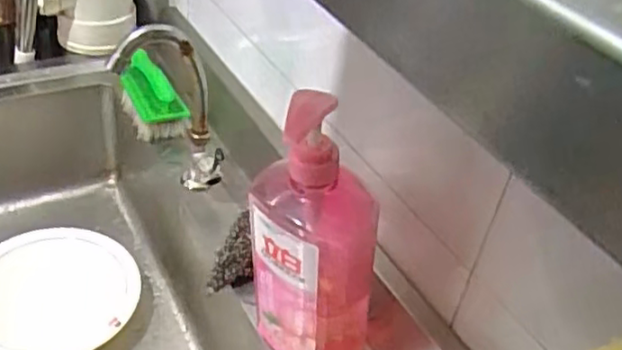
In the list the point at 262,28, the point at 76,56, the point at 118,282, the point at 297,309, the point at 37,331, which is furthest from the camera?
the point at 262,28

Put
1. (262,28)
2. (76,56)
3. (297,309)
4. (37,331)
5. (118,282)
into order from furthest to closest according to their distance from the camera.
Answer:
(262,28), (76,56), (118,282), (37,331), (297,309)

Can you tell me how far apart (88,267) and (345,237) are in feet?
1.37

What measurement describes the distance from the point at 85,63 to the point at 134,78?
0.401 feet

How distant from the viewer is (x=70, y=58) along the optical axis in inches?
36.74

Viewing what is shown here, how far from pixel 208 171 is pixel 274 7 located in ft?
1.32

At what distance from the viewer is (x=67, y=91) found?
2.977ft

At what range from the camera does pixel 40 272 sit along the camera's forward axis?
2.683 feet

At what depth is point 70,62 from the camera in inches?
36.56

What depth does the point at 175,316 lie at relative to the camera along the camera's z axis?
0.83 m

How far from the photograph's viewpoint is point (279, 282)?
1.710 ft

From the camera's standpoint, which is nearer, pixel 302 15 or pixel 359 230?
pixel 359 230

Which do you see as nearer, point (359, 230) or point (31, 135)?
point (359, 230)

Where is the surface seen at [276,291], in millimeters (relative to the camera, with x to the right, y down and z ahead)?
(-28, 93, 533)

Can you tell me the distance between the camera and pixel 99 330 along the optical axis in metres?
0.76

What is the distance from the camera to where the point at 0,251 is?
2.725ft

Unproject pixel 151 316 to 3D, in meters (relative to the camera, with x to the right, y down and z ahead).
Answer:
(-0.201, 0.178, 0.834)

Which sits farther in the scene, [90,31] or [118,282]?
[90,31]

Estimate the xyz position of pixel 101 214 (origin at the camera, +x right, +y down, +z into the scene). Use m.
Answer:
(-0.303, 0.057, 0.951)

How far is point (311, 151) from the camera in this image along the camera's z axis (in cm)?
45.3

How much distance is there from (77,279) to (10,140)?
0.29m

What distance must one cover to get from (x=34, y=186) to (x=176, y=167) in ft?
1.15

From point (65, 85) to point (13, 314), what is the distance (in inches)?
12.53
